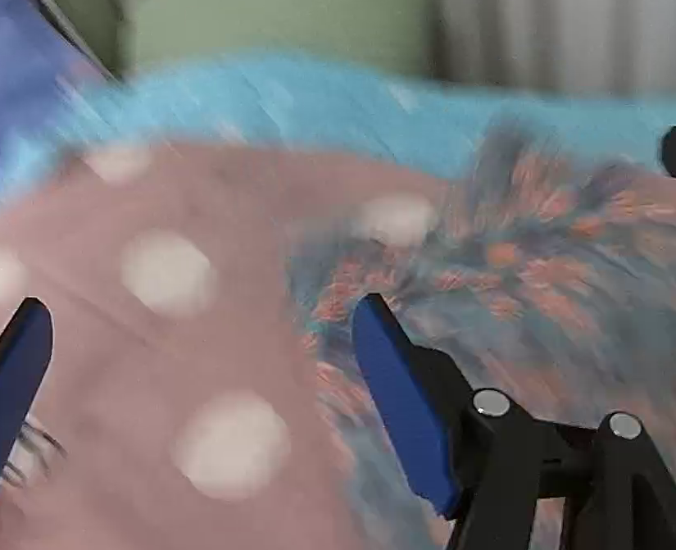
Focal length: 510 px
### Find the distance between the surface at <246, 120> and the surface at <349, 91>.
107 mm

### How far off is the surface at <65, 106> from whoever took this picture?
647 mm

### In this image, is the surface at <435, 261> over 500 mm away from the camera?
no

